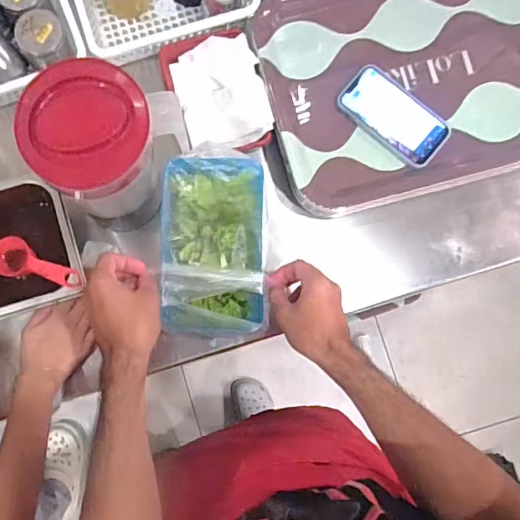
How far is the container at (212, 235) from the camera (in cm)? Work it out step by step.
Endpoints: (211, 155), (212, 338)
Actual size ≈ 23.6 cm
Size in the image = √((212 - 211)² + (338 - 155)²) = 183 px
Focal length ≈ 490 px
Distance from the camera = focal length × actual size / size in the image = 490 × 23.6 / 183 = 63.2 cm
